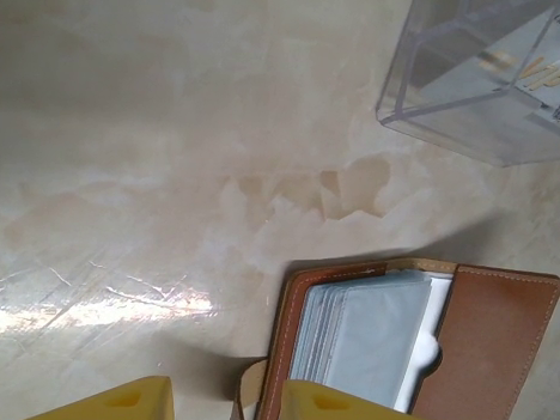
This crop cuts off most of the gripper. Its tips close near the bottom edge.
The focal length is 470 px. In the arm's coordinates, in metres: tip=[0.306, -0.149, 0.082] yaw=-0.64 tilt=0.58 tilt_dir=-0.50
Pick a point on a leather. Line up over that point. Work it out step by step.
Leather: pixel (497, 315)
Spot straight below the gripper: (109, 269)
Gap right in the picture ≈ 0.187 m
Gap up in the picture ≈ -0.062 m
Picture right, in the arm's axes = (cos(yaw), sin(yaw)) = (cos(-0.64), sin(-0.64)) = (0.802, -0.597)
Picture up, in the arm's axes = (-sin(yaw), cos(yaw)) = (0.597, 0.802)
Move = gap right × picture right + gap up × picture up = 0.187 × (0.802, -0.597) + (-0.062) × (0.597, 0.802) = (0.113, -0.161) m
Target = tip + move = (0.306, -0.149) + (0.113, -0.161) = (0.419, -0.310) m
Distance to move = √(0.113² + (-0.161)²) = 0.197 m
Lined up before moving (within 0.02 m)? 0.197 ≥ 0.02, so no
